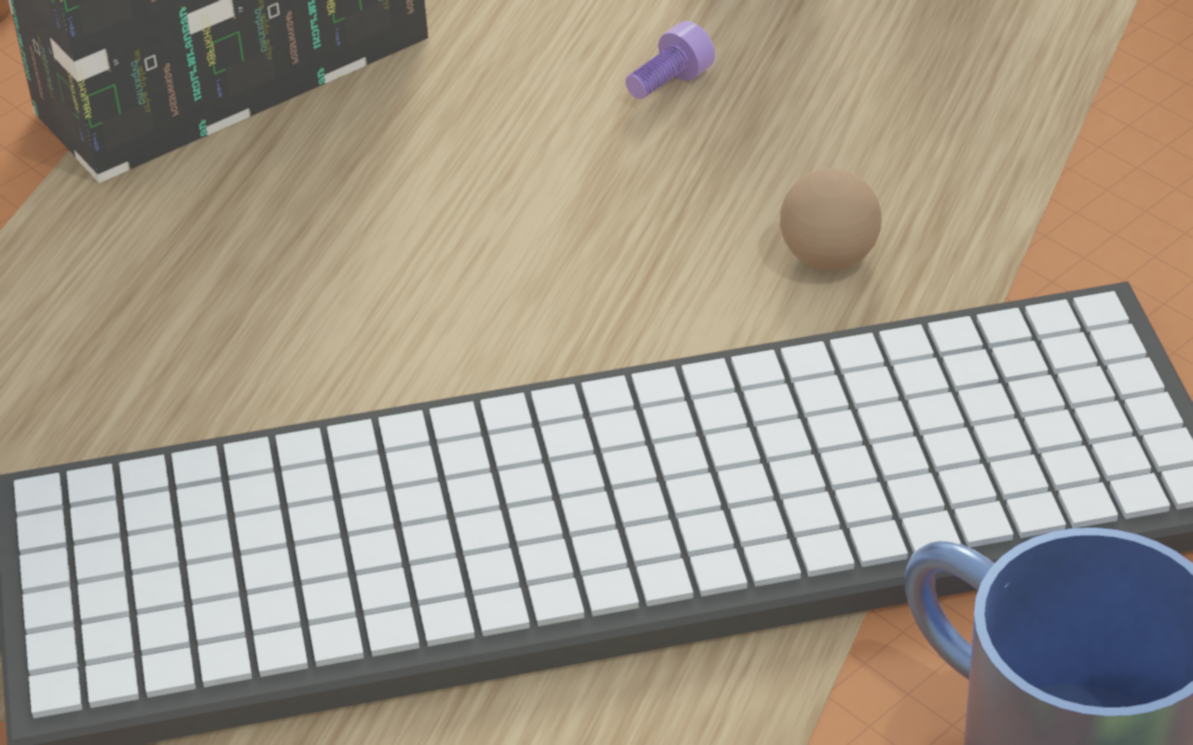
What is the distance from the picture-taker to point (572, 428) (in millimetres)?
1006

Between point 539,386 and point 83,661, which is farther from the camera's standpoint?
point 539,386

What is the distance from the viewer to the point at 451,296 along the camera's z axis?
3.567 ft

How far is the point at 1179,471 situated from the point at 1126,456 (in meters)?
0.02

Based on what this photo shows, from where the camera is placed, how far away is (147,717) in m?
0.92

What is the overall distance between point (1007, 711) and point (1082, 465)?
0.16m

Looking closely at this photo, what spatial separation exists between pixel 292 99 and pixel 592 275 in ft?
0.58

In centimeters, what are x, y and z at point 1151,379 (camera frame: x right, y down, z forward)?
(20.3, 0.3, 101.3)

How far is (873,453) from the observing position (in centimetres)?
99.5

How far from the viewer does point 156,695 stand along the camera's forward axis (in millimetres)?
925

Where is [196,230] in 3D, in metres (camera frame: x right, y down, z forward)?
(-0.162, -0.058, 1.123)

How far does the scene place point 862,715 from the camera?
926 mm

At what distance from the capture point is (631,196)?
112.7 centimetres

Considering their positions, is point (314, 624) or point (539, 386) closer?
point (314, 624)

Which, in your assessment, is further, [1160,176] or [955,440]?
[1160,176]

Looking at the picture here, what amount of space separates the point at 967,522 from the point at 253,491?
253 millimetres

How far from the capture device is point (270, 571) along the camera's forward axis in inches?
37.82
